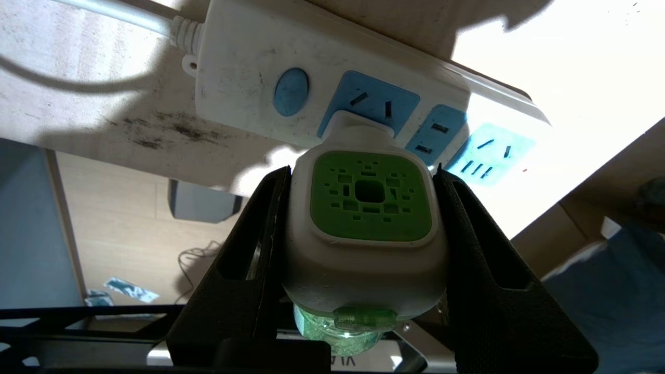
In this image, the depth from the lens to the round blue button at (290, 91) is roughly 138 millimeters.
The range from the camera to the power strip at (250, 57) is 130 millimeters.
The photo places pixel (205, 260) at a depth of 1513 millimeters.
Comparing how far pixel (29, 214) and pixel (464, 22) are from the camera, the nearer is pixel (464, 22).
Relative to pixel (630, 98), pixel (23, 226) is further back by 879 millimeters.
